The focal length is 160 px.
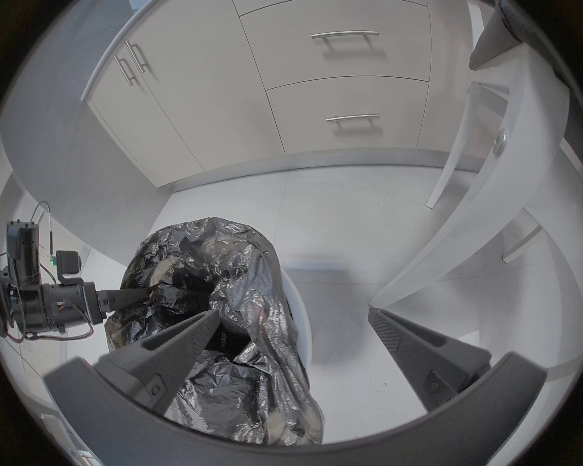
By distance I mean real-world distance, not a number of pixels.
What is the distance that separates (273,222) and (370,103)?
46.3 cm

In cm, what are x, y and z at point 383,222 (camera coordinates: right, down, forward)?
(26.8, -3.3, 42.3)

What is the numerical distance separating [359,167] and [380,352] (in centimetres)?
60.5

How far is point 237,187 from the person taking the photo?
0.672 meters

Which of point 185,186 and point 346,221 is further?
point 185,186

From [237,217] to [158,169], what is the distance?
1.739 feet

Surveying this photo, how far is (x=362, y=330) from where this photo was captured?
0.973 ft

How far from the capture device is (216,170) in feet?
2.227

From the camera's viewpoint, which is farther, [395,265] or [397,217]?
[397,217]

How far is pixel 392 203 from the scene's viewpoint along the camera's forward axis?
0.449 m

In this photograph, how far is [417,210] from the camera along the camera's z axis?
1.349ft

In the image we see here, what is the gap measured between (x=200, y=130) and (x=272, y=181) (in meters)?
0.342

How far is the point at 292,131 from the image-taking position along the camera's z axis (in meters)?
0.443

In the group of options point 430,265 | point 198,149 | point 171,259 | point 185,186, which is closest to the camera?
point 430,265

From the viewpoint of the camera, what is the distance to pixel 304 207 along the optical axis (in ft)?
1.698

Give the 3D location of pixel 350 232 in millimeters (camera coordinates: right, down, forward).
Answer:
(166, -4, 432)

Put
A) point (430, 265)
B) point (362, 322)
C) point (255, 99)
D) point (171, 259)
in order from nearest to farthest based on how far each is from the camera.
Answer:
point (430, 265)
point (171, 259)
point (362, 322)
point (255, 99)

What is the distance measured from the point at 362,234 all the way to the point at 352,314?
214 mm

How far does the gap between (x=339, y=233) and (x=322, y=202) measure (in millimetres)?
127

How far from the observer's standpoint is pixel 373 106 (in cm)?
33.4

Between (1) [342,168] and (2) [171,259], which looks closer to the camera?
(2) [171,259]

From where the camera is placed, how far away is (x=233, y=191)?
0.658 meters

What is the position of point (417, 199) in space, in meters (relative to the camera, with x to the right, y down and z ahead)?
(0.421, -0.114, 0.432)
